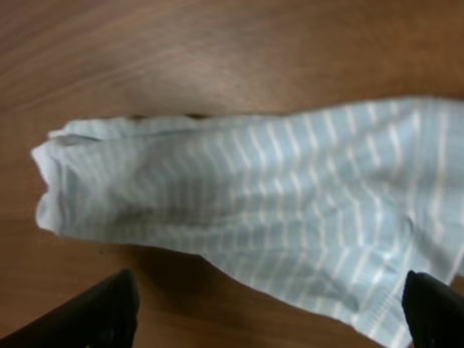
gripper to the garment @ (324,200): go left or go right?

right

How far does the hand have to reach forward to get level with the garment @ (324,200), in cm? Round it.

7 cm

